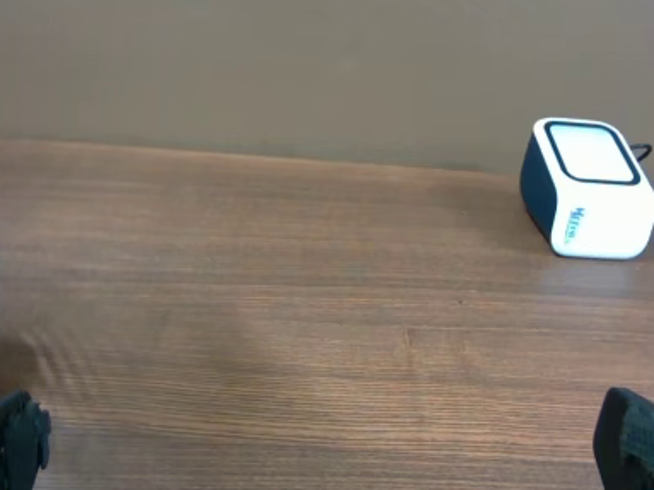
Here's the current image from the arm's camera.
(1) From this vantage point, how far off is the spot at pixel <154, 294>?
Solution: 397 millimetres.
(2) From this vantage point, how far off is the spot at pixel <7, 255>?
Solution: 419 millimetres.
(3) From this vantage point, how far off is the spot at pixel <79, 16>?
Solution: 550 millimetres.
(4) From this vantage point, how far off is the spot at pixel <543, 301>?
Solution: 429 millimetres.
